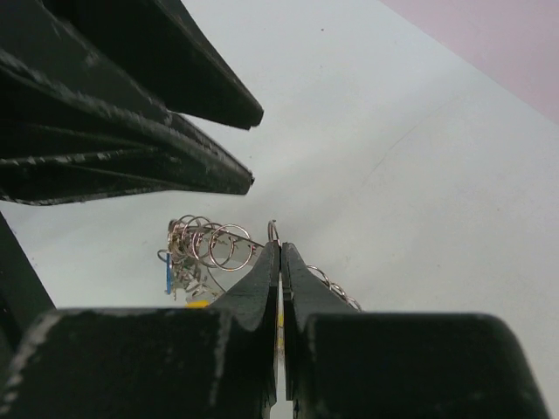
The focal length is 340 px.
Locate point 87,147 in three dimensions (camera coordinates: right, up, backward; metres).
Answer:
(-0.058, 0.019, -0.100)

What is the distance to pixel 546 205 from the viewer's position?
445 millimetres

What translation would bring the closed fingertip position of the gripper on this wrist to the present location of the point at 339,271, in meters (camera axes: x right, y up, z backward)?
(0.061, -0.047, -0.219)

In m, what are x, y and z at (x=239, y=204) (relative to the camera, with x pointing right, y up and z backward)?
(-0.050, 0.008, -0.392)

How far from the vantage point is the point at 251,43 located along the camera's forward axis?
0.53m

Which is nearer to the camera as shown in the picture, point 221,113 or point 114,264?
point 221,113

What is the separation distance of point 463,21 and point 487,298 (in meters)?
0.46

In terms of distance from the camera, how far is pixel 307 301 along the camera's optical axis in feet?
0.27

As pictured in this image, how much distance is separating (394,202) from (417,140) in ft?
0.39

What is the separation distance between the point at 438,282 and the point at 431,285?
0.037ft

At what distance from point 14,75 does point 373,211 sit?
1.236 feet

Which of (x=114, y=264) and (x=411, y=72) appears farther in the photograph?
(x=411, y=72)

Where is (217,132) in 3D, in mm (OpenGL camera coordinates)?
(-86, 102, -441)

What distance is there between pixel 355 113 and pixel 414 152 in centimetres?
9.9

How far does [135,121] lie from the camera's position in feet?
0.33

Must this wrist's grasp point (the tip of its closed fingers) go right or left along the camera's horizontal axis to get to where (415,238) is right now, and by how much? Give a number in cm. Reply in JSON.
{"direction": "right", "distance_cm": 15.6}

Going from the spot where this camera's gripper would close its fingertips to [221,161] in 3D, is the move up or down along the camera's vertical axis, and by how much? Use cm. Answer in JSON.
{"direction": "up", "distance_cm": 3.6}

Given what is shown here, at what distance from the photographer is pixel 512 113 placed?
528 millimetres

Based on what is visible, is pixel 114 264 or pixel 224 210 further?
pixel 224 210

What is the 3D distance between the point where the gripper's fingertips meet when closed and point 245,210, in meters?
0.24

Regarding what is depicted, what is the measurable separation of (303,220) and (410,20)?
483 millimetres

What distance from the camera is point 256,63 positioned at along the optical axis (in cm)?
51.3

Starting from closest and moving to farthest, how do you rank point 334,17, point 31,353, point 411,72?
point 31,353, point 411,72, point 334,17

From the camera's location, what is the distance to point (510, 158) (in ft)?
1.58

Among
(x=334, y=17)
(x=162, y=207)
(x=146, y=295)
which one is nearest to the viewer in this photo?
(x=146, y=295)

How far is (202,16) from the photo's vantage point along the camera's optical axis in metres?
0.55

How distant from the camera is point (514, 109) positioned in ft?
1.75
